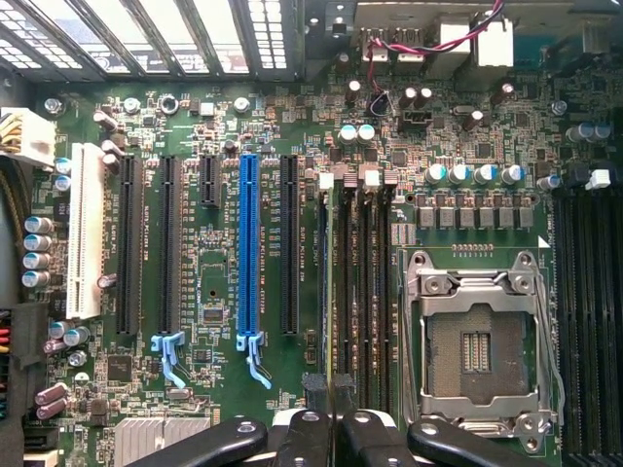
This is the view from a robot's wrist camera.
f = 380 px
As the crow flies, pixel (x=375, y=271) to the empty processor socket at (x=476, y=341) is 6 cm.
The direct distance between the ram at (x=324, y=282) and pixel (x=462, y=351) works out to 8 cm.
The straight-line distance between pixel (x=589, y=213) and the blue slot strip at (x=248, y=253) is 18 cm.
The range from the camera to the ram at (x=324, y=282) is 19 cm.
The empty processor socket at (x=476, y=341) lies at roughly 19 cm from the camera.
